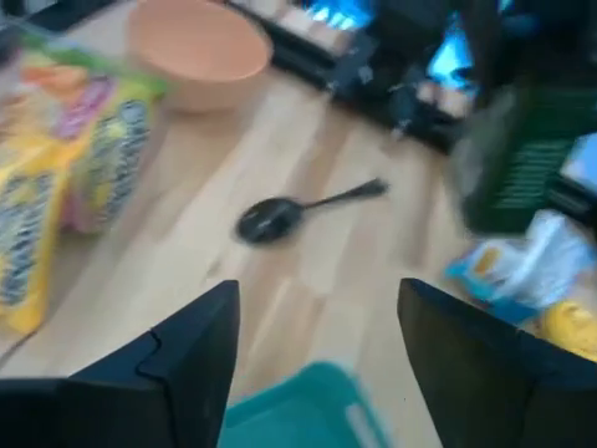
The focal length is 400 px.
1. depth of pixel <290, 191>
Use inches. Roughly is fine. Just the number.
17
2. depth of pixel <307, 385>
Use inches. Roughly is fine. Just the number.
11
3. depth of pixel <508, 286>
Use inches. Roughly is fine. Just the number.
16
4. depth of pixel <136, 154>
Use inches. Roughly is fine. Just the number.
12
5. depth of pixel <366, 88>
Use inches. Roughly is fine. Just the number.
21
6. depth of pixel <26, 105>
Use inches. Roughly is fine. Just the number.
11
